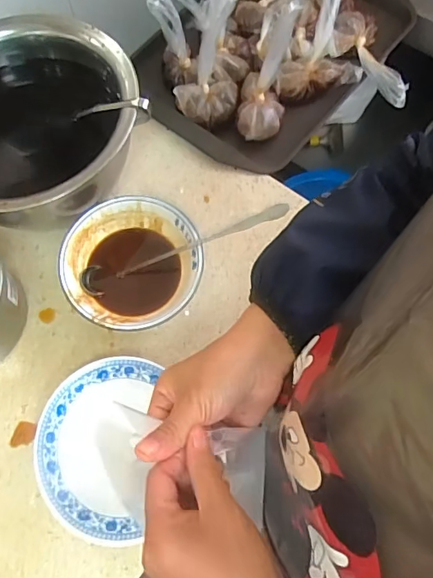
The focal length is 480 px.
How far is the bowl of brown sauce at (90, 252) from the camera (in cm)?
56.5
